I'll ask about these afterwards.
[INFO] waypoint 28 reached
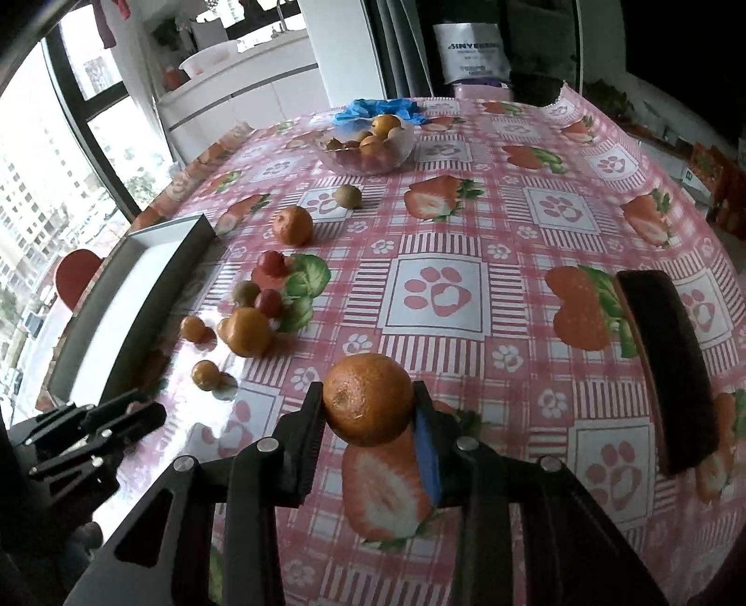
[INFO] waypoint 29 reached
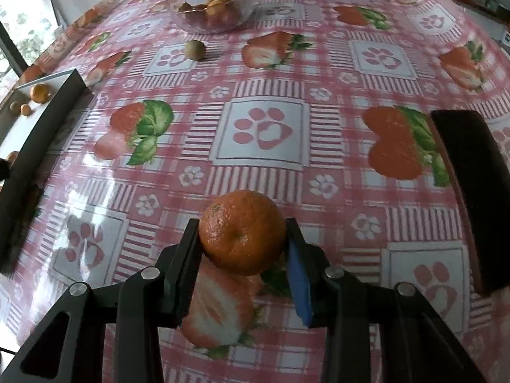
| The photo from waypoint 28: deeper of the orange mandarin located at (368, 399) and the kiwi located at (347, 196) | the kiwi |
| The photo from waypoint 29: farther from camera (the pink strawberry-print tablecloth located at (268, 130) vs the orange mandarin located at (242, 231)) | the pink strawberry-print tablecloth |
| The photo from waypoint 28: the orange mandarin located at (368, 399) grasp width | 1.3 in |
